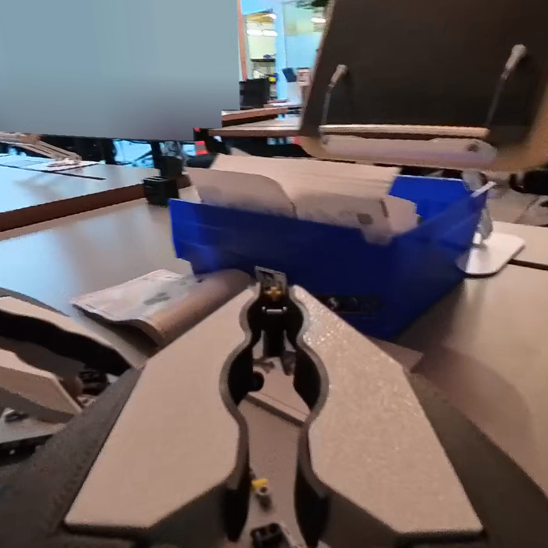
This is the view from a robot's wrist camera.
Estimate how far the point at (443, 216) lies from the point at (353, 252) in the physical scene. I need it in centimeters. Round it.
9 cm.
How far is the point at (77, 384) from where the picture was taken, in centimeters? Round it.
25 cm.
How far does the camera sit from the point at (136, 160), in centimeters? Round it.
503 cm.
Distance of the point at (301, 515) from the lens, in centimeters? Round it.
7 cm.
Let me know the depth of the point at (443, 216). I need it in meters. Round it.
0.38 m.
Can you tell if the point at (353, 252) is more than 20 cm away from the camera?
Yes.
